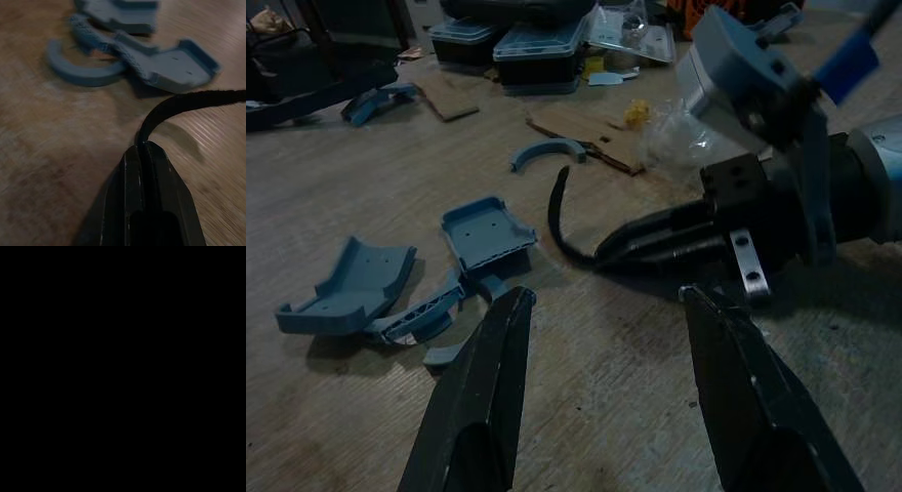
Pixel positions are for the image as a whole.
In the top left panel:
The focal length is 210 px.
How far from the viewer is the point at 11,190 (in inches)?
3.53

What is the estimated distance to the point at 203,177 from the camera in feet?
0.349

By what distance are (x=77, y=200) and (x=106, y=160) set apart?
0.074ft

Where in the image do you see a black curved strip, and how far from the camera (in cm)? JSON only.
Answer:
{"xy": [187, 102], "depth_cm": 12.9}

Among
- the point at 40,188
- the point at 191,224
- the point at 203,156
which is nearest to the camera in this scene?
the point at 191,224

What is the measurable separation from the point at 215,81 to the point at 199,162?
0.065 metres

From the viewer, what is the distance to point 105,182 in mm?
93

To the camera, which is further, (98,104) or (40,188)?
(98,104)

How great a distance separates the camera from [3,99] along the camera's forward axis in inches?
4.53

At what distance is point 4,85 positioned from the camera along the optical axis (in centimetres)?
12.0

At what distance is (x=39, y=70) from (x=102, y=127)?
0.057 metres

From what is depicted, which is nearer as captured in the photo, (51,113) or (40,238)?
(40,238)

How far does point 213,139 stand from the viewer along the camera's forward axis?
0.119 metres

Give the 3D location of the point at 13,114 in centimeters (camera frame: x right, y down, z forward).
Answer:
(-5.8, -0.5, 11.0)

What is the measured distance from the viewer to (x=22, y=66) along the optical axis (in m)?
0.131

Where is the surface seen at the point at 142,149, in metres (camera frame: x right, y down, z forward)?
(0.009, 0.013, 0.100)

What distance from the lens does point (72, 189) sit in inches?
3.62
